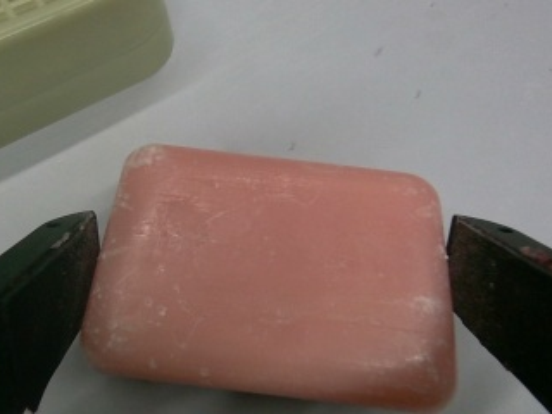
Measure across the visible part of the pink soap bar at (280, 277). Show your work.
Physical size: about 7.0 cm
Opposite edges: (101, 256), (448, 297)
Size in the image = sqrt((448 - 101)^2 + (297 - 256)^2) = 349 px
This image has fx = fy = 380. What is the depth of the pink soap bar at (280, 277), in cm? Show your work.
Distance from the camera = focal length * physical size / size in the image = 380 * 7.0 / 349 = 7.6 cm
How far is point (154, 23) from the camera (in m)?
0.119
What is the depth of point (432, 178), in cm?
12.0
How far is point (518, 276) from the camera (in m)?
0.068
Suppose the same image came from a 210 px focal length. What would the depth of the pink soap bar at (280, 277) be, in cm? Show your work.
Distance from the camera = focal length * physical size / size in the image = 210 * 7.0 / 349 = 4.2 cm
